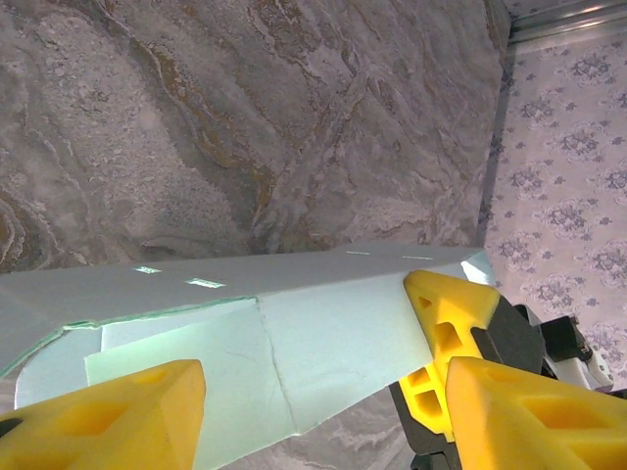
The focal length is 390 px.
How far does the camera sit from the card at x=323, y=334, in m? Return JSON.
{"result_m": 0.121}
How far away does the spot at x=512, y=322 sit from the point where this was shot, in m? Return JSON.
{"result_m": 0.160}
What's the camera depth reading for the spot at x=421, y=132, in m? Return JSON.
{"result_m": 0.437}
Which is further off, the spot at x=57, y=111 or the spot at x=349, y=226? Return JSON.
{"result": "spot at x=349, y=226"}
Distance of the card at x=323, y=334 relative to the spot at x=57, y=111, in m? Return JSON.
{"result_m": 0.181}
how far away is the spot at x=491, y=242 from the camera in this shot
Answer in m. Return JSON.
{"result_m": 0.641}
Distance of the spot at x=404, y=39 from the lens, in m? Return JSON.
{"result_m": 0.395}
